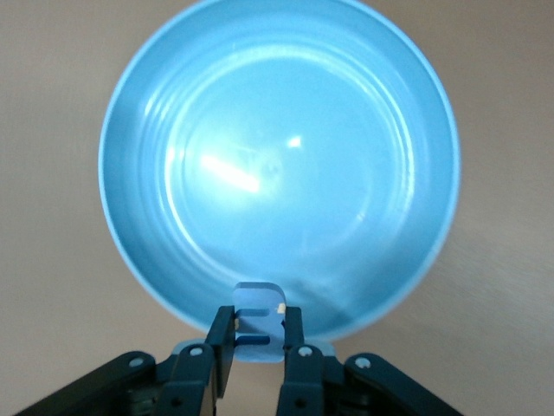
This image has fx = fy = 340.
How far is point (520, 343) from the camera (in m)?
0.206
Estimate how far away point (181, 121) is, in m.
0.204
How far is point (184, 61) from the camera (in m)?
0.195
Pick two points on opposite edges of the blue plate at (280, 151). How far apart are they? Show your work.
Actual size ≈ 19.6 cm
Edge pixels: (99, 169), (459, 169)
Apparent size = 459 - 99 = 360 px
